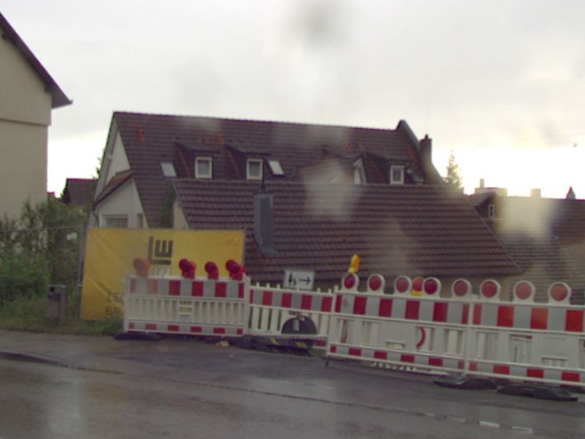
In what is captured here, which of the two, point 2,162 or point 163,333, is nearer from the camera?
point 163,333

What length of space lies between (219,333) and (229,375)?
2848 mm

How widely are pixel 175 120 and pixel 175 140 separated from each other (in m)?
1.50

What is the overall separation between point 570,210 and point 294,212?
36.8 m

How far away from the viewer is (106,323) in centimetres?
1480

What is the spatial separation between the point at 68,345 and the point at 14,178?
660 inches

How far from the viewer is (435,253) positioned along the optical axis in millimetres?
27106

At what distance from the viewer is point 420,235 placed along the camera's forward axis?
27.7 metres

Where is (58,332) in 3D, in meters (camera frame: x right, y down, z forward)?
(-4.35, 2.05, 15.00)

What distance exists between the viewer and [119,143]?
42.5 metres

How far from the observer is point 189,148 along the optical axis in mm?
42544

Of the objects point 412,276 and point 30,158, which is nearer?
point 412,276

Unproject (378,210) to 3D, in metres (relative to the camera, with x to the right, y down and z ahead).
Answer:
(2.85, -0.30, 28.12)

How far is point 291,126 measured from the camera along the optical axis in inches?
1874

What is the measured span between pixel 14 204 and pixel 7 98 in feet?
12.0

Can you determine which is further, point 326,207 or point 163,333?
point 326,207

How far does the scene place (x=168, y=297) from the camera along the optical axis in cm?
1372

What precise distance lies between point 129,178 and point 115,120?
3425 mm

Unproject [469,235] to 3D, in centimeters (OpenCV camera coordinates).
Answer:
(601, 54, 2858)

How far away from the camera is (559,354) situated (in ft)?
43.0

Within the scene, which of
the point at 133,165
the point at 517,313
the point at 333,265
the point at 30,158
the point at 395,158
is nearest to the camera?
the point at 517,313

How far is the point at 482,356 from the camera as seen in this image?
1221cm

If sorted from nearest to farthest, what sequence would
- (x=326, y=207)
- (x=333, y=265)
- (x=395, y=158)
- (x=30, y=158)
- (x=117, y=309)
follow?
(x=117, y=309) < (x=333, y=265) < (x=326, y=207) < (x=30, y=158) < (x=395, y=158)
